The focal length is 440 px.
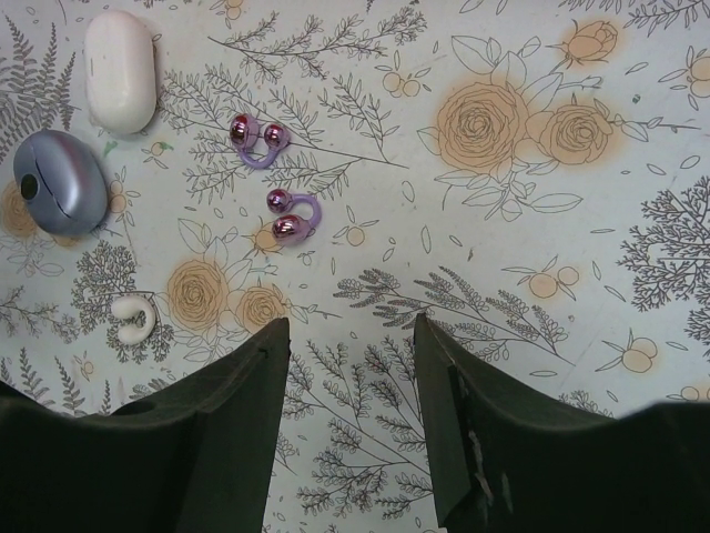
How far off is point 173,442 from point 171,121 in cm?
23.7

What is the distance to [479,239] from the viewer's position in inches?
7.84

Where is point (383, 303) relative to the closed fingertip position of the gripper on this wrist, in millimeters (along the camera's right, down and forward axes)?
(15, -3, 63)

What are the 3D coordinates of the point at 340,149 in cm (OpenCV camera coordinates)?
(-0.8, -6.1, 21.9)

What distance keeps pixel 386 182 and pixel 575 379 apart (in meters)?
0.122

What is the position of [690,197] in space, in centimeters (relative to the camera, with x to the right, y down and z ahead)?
(13.6, -3.0, 17.5)

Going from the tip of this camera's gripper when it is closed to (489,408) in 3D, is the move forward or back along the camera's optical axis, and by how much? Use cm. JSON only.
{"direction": "back", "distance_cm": 7.6}

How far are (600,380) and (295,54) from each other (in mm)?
214

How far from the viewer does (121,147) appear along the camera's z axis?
0.853 ft

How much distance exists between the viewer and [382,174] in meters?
0.213

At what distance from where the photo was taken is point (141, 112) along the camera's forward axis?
23.9cm

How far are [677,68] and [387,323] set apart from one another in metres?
0.163

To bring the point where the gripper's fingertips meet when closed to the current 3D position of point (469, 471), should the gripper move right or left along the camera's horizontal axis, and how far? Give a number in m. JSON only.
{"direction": "right", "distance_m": 0.022}

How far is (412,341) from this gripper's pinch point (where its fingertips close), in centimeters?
6.6

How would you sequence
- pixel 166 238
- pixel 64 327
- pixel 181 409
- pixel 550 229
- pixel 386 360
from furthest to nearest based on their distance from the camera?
pixel 64 327 > pixel 166 238 > pixel 386 360 > pixel 550 229 > pixel 181 409

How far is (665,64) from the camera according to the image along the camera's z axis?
178mm

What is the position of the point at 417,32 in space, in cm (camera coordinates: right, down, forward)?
(3.0, -11.5, 20.8)

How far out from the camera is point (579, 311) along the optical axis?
187 millimetres

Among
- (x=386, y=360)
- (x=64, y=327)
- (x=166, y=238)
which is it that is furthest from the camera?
(x=64, y=327)

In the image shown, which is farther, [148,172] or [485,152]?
[148,172]

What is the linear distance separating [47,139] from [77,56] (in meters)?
0.065

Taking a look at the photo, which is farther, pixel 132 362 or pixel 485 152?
pixel 132 362

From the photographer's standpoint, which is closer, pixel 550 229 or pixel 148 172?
pixel 550 229

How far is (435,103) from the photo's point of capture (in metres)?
0.205

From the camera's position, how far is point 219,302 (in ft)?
0.784

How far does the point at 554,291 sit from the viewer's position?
19.0 centimetres

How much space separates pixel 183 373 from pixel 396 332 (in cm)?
12.5
